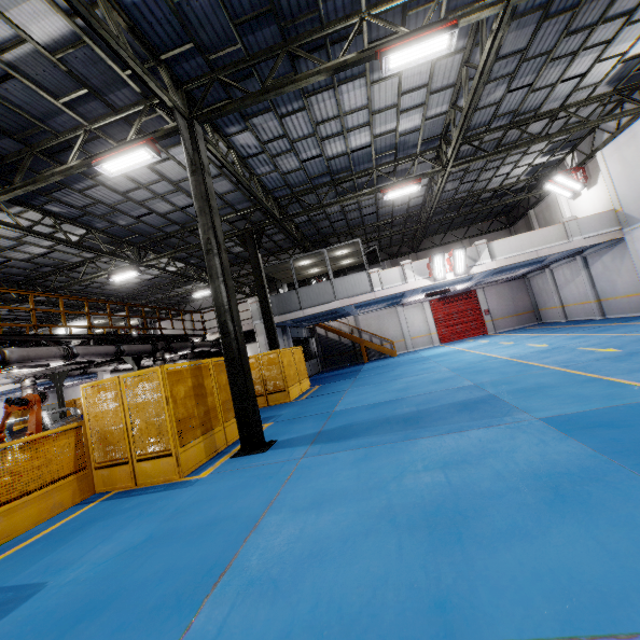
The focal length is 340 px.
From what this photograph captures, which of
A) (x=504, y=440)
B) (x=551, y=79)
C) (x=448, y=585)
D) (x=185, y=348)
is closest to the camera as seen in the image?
(x=448, y=585)

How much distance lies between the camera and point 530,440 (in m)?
4.89

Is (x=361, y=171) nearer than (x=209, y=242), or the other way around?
(x=209, y=242)

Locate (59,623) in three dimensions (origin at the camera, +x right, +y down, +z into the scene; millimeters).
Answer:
(-2331, 2706, 3104)

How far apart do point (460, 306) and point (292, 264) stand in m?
16.4

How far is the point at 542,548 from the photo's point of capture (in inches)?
108

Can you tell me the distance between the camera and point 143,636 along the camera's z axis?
8.93ft

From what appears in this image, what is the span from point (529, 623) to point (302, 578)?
1693 millimetres

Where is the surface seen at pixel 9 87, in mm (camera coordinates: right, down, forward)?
(-7082, -5293, 7509)

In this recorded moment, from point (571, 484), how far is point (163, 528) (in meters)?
4.87

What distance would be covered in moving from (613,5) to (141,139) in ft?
43.5

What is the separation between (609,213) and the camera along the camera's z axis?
16.5 metres

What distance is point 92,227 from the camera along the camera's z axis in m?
14.6

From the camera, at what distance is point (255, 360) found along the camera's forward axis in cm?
1500

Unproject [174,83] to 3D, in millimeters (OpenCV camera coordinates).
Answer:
(-3614, -5851, 8252)

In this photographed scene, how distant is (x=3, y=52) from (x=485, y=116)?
1469cm

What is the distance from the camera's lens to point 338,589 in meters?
2.77

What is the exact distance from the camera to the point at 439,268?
17.2 metres

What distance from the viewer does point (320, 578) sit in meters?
2.96

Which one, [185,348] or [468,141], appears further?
[185,348]

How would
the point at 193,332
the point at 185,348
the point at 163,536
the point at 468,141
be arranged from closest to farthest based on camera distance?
the point at 163,536 < the point at 468,141 < the point at 185,348 < the point at 193,332

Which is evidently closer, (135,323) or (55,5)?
(55,5)

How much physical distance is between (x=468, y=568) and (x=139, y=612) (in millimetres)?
2776
